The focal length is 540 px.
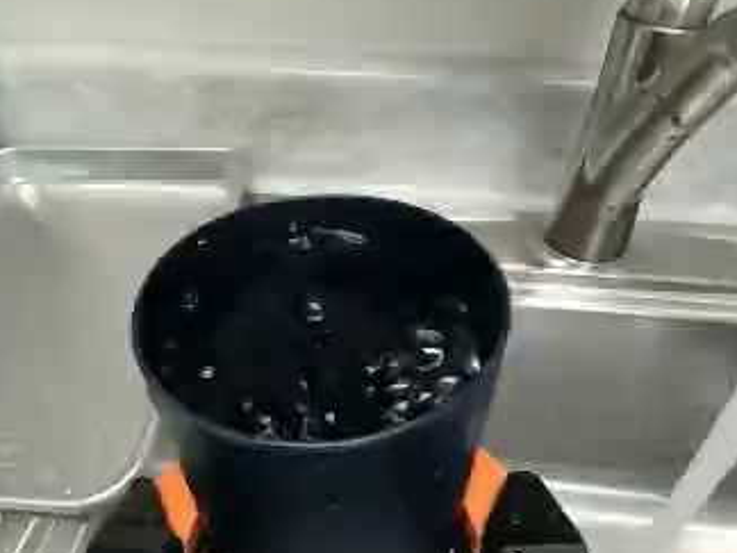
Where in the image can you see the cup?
[319, 547]

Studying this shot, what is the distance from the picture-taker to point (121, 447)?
0.27 meters

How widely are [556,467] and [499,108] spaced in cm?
29.8

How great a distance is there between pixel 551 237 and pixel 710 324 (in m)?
0.12

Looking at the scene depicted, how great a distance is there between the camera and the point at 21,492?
245 millimetres

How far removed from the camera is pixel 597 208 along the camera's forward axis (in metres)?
0.36

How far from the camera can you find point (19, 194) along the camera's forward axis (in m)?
0.46

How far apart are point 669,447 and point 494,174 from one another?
10.36 inches

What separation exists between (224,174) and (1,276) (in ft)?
0.62

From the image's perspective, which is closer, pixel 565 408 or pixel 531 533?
pixel 531 533

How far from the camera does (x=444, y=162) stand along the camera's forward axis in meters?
0.46

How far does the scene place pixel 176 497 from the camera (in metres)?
0.13

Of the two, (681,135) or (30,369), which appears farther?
(30,369)

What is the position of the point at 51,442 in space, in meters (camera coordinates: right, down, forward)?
(-0.172, 0.089, 0.273)

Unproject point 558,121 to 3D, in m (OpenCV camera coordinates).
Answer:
(0.140, -0.113, 0.439)

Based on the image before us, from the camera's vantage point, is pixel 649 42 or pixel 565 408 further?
pixel 565 408

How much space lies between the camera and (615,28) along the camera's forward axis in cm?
32.1

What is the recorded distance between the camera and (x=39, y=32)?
1.479 feet
